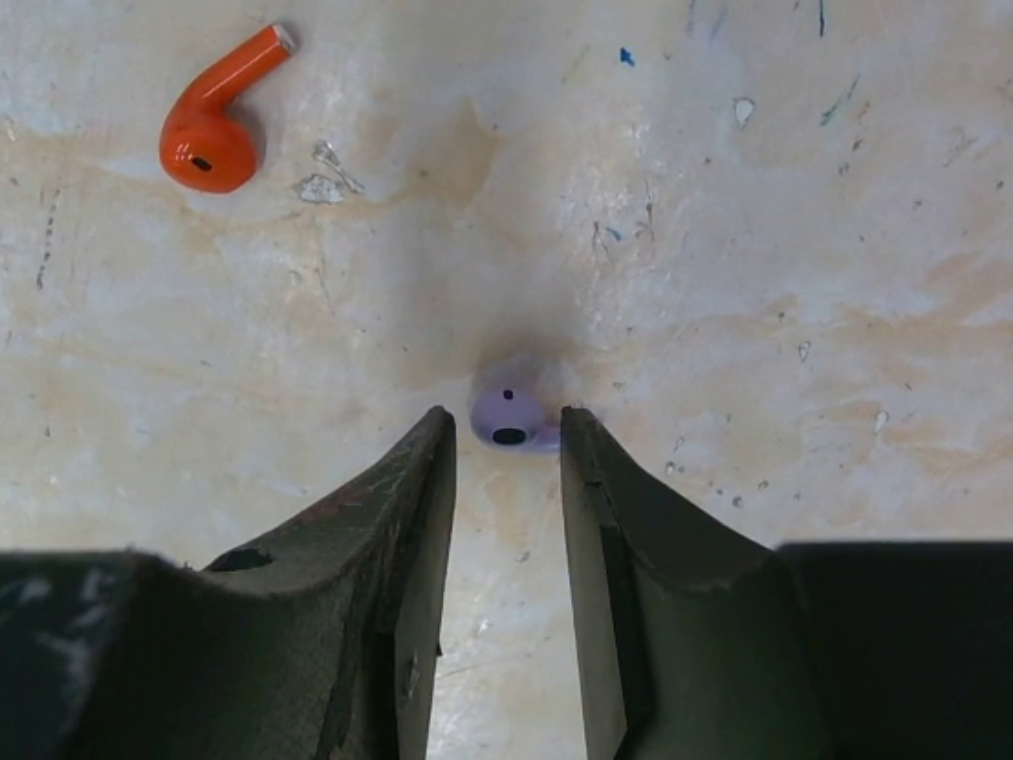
To pick up the small lavender earbud at 511,422, how wide is it across? Answer in a sentence.
=> That'd be about 1.6 centimeters.
Is the orange earbud at 206,147 nearer the camera than the small lavender earbud at 511,422, or is it the reverse? Answer in a sentence.
=> The orange earbud is in front.
